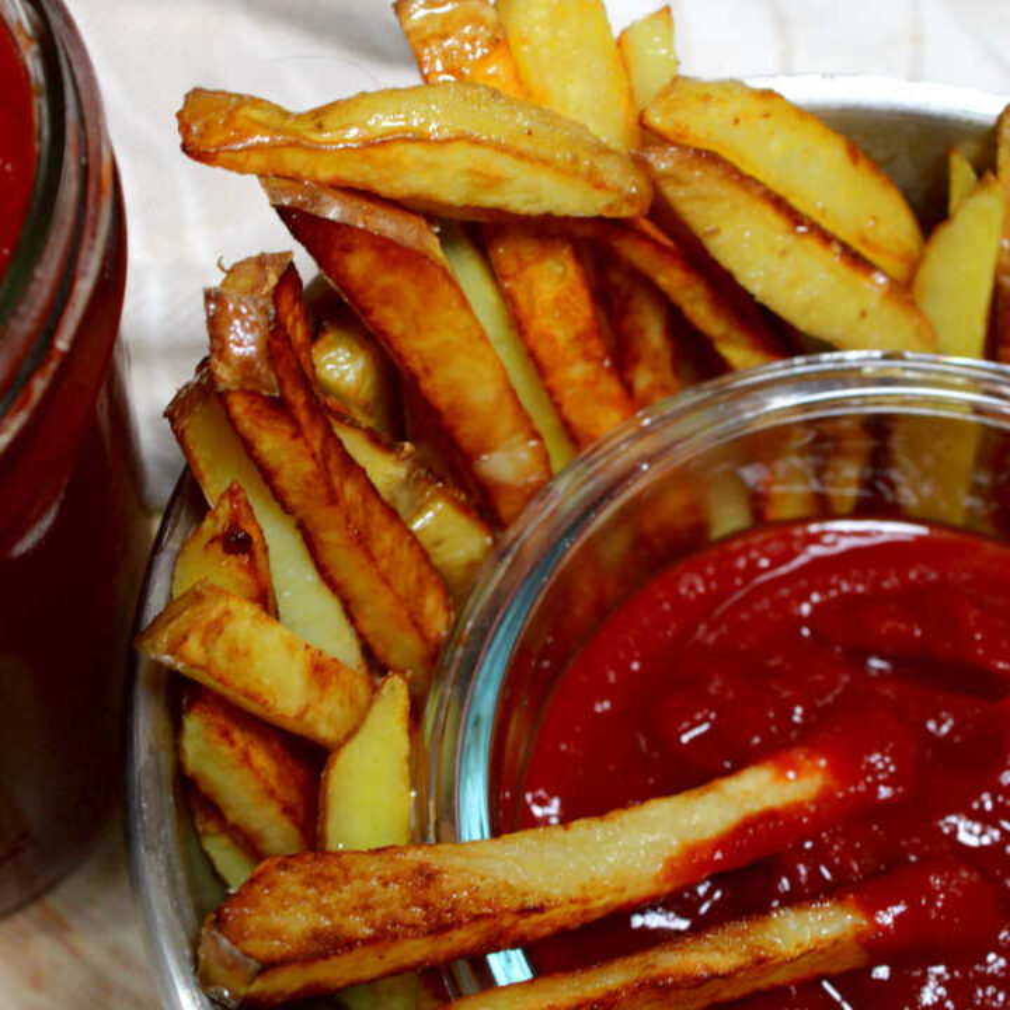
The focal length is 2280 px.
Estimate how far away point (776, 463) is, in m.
0.36
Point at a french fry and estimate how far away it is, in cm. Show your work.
Pixel: (519, 877)
Edges: (199, 967), (906, 770)
Size in pixels = sqrt((906 - 199)**2 + (967 - 770)**2) = 734 px
Actual size ~ 8.8 cm
Distance = focal length * actual size / size in pixels = 2280 * 8.8 / 734 = 27.3 cm
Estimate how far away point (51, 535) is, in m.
0.29
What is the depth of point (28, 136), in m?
0.27
